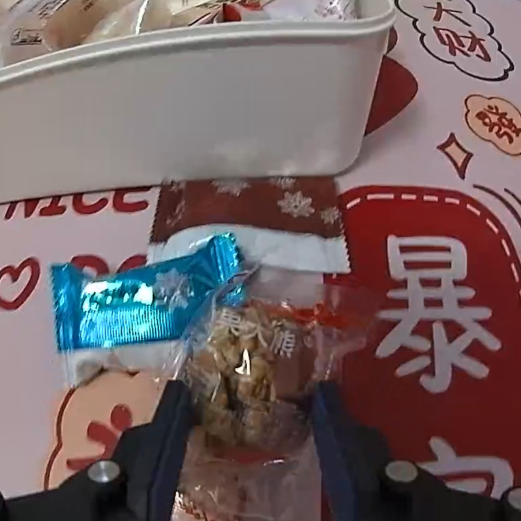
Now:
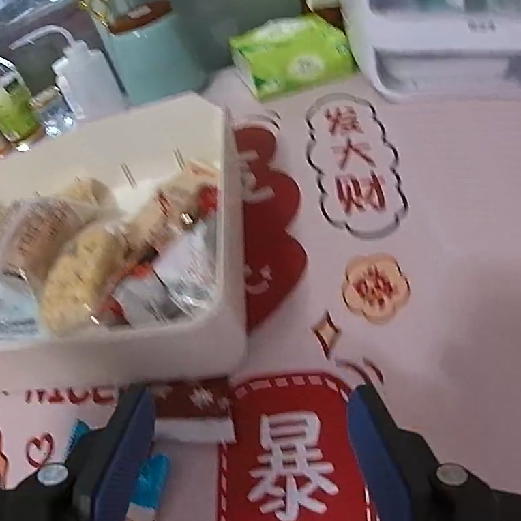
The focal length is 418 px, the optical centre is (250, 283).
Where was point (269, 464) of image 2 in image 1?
[404, 303]
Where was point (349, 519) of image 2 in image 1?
[518, 391]
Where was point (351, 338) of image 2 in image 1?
[485, 165]
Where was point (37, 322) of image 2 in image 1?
hidden
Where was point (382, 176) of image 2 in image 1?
[481, 37]
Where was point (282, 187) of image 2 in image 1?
hidden
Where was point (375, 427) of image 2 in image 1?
on the gripper
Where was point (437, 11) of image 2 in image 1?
out of view
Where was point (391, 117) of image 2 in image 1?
out of view
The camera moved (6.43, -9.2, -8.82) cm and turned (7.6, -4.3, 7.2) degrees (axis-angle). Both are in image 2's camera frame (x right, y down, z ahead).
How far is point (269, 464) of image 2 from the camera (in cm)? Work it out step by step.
In image 1: (404, 303)
Lens distortion: too large to triangulate
Estimated depth ~ 24.1 cm
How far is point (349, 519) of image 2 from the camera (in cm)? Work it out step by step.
In image 1: (518, 391)
Lens distortion: too large to triangulate
Estimated depth ~ 21.1 cm
